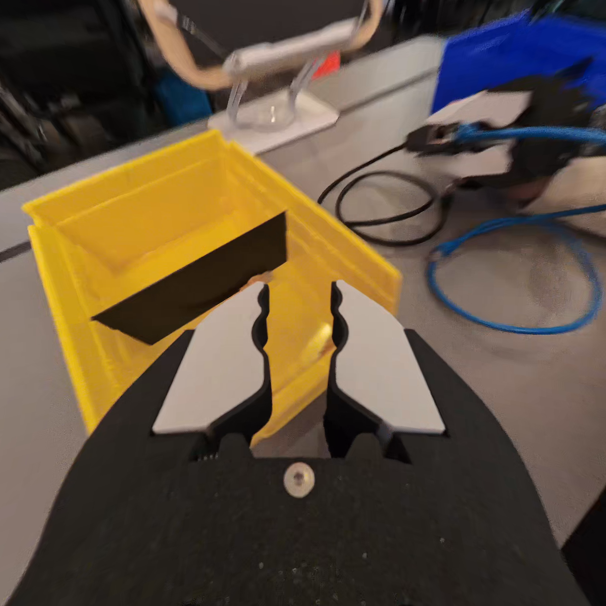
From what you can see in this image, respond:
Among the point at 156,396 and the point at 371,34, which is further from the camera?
the point at 371,34

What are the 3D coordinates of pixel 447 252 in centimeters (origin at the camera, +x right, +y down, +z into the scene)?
(17.7, -6.2, 31.3)

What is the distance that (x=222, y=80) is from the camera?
0.337m

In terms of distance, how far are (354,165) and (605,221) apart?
324 millimetres

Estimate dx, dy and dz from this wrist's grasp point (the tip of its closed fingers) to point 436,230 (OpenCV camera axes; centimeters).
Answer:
(17.6, -8.6, 19.0)

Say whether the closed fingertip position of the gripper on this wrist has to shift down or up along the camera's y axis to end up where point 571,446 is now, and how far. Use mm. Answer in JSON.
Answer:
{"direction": "down", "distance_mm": 131}

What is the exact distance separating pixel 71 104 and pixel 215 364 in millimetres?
1764

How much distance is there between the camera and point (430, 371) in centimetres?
7.7

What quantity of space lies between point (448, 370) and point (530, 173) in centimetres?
31.3

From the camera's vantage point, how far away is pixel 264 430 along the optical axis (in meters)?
0.189

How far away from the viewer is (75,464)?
2.16 inches

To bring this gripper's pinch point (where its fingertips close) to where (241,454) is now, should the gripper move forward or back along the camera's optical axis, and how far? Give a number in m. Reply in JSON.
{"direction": "back", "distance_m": 0.087}

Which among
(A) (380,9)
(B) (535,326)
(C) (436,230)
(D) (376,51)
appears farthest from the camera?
(D) (376,51)

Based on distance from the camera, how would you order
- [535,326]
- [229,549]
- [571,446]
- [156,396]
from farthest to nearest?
1. [535,326]
2. [571,446]
3. [156,396]
4. [229,549]

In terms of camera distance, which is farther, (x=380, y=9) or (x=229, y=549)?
(x=380, y=9)

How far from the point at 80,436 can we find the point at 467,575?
12.40 inches

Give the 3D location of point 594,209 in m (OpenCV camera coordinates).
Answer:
(0.316, -0.101, 0.275)

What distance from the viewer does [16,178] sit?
5.406 feet

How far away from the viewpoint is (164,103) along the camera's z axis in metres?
1.694

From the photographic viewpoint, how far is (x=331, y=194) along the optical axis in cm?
38.8

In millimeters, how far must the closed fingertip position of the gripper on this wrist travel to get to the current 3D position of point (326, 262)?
113

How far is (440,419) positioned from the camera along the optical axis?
63 mm

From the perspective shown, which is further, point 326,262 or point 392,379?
point 326,262

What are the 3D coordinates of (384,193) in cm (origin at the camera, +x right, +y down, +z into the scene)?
(12.3, -16.6, 38.4)

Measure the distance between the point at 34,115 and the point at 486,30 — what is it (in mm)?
1710

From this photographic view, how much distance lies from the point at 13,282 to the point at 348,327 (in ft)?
1.506

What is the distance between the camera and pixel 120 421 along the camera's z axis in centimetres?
6.3
